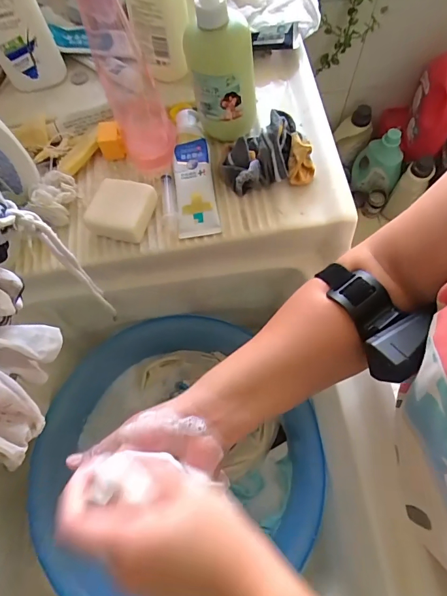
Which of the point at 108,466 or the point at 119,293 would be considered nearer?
the point at 108,466

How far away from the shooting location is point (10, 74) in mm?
499

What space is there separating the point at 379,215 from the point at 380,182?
0.131 meters

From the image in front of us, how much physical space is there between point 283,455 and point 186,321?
0.234 meters

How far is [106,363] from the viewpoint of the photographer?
1.835ft

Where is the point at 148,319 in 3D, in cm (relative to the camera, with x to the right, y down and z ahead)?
(-11.0, 3.2, 55.1)

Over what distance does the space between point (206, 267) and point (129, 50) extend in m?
0.299

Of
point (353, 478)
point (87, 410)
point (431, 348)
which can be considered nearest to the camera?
point (431, 348)

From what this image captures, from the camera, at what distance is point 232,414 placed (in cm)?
29.5

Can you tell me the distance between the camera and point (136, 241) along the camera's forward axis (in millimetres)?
431

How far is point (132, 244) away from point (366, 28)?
1.116 m

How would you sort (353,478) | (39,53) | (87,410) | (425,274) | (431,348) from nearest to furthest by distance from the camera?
1. (431,348)
2. (425,274)
3. (353,478)
4. (39,53)
5. (87,410)

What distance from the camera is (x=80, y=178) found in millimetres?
480

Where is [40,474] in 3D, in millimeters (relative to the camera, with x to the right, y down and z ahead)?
(-236, 227, 490)

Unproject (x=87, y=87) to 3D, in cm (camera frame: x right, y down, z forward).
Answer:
(-18.5, -28.6, 51.6)

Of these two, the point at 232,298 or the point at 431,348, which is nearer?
the point at 431,348

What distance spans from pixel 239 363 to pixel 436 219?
181 mm

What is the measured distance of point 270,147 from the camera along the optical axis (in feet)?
1.355

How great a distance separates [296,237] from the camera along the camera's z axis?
43.7cm

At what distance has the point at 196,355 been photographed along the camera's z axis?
0.593m

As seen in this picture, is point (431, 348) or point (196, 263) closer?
point (431, 348)

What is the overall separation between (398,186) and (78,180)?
4.319ft

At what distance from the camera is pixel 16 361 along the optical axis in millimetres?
295
